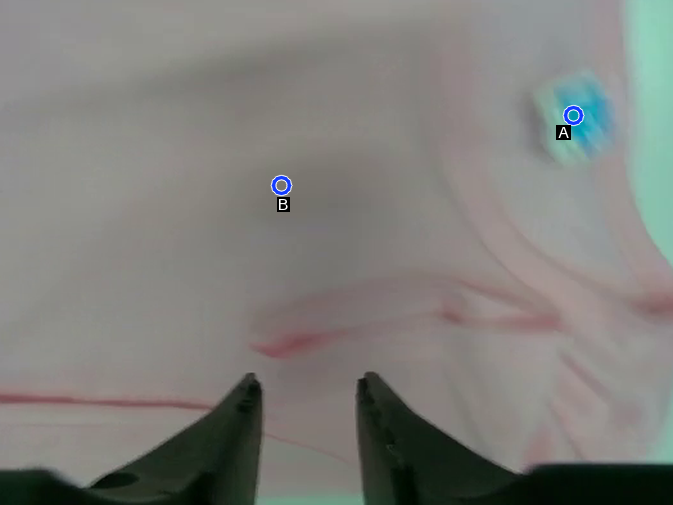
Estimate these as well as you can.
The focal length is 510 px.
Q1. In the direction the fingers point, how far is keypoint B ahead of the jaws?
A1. ~98 millimetres

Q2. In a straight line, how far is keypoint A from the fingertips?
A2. ~141 millimetres

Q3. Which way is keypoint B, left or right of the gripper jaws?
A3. left

